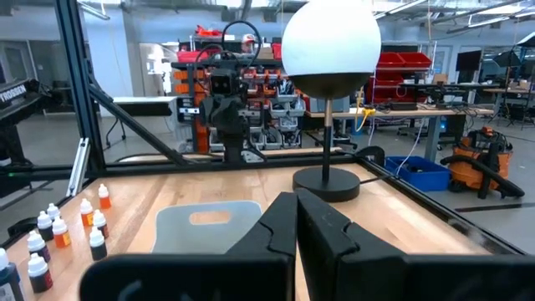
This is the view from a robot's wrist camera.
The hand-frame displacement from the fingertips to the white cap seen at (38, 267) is 28.9cm to the left, 18.8cm down and 15.7cm forward.
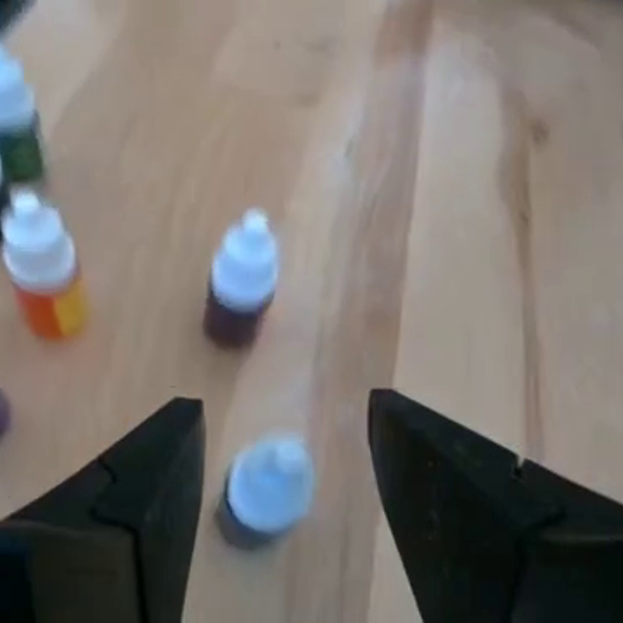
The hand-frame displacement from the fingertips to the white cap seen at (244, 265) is 0.8cm to the left, 1.7cm up and 4.1cm forward.
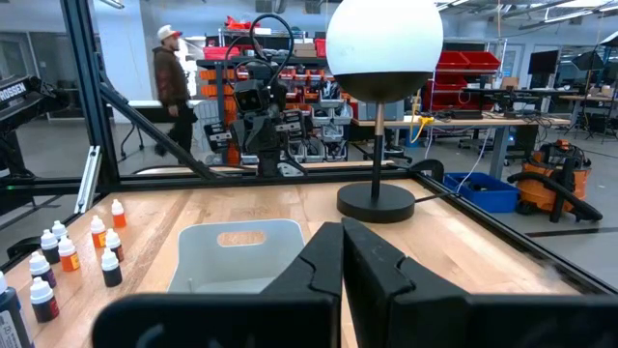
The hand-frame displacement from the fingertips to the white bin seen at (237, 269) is 10.3cm to the left, 19.2cm down and 22.9cm forward.
